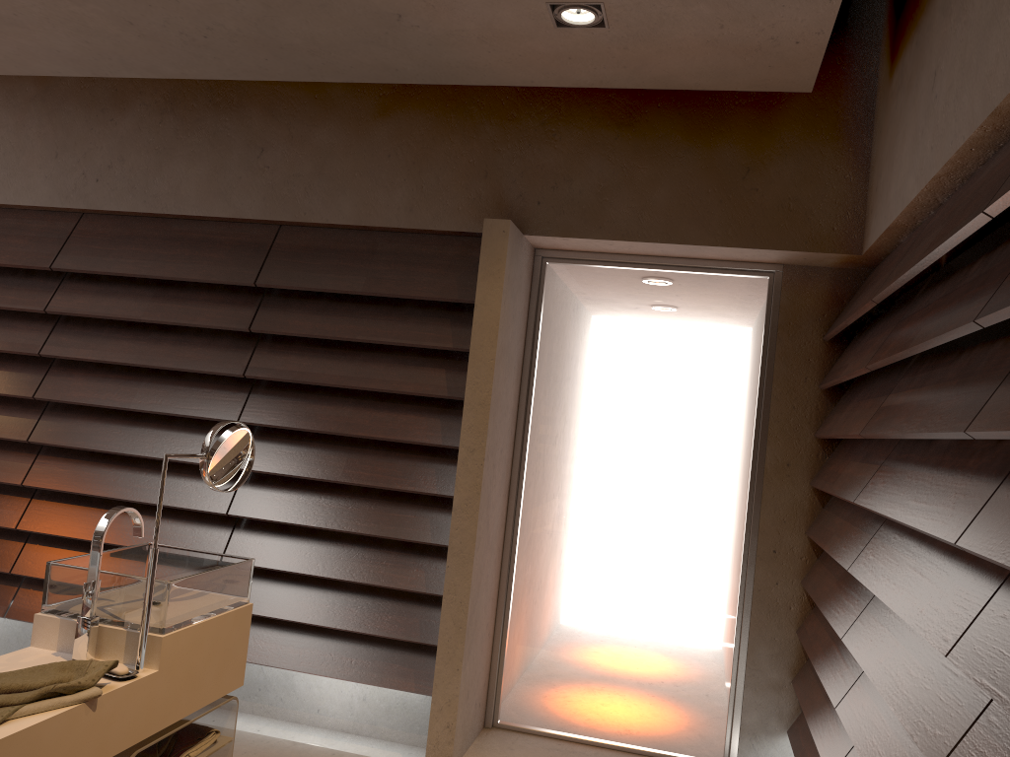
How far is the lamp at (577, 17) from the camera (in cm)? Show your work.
Endpoints: (552, 16), (604, 15)
True size ≈ 15.6 cm
Size in pixels = sqrt((604 - 552)^2 + (16 - 15)^2) = 52 px
Focal length ≈ 870 px
Depth = focal length * true size / size in pixels = 870 * 15.6 / 52 = 261.0 cm
